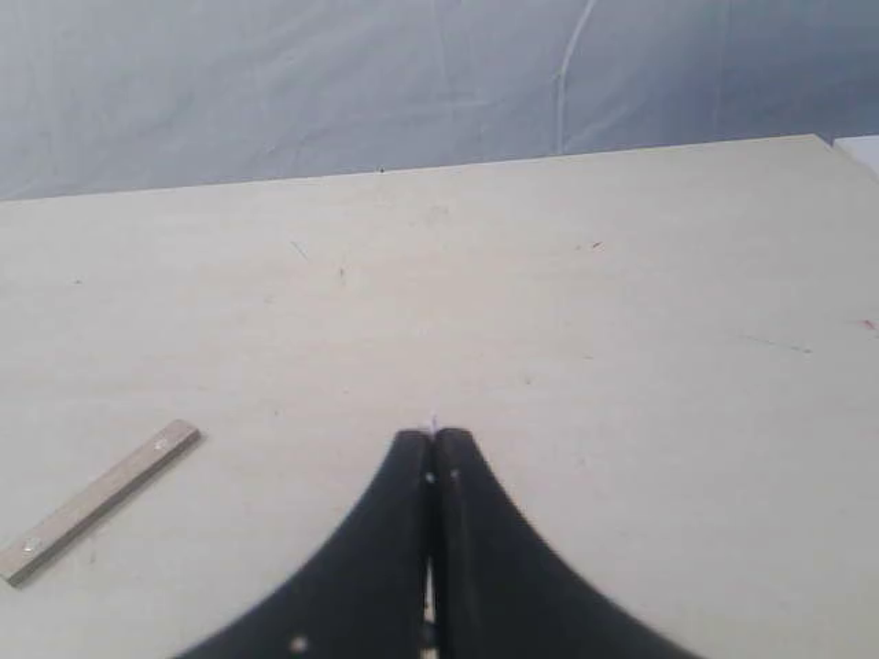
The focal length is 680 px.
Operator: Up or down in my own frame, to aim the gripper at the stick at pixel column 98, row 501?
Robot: Down.
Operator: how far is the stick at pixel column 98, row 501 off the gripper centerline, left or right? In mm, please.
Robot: Left 171 mm.
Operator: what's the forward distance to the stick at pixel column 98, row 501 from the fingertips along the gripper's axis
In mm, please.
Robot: 193 mm.
